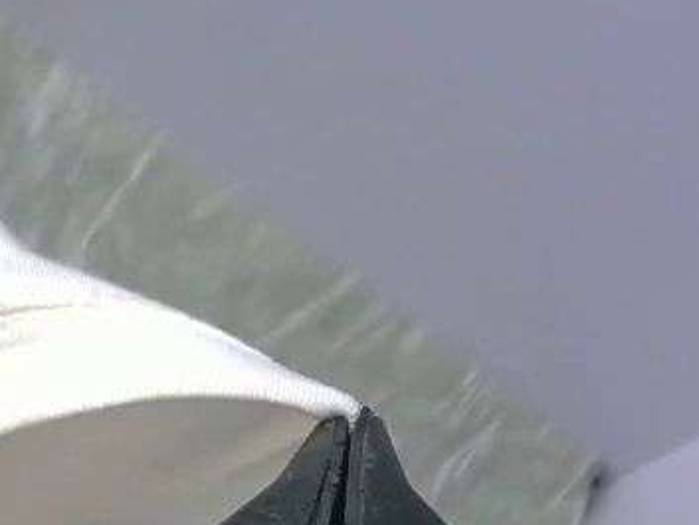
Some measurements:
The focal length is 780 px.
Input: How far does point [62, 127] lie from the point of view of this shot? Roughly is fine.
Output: Depth: 0.78 meters.
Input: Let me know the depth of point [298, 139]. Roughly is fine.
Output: Maybe 0.75 meters.
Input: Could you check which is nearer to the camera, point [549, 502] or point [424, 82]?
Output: Looks like point [424, 82].
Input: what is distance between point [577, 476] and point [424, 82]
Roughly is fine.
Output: That's roughly 0.44 meters.
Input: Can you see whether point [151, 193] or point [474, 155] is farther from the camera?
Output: The more distant is point [151, 193].
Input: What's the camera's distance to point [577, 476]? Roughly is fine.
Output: The camera is 0.80 meters from point [577, 476].
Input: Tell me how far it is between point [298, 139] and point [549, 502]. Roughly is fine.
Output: Estimated: 0.44 meters.
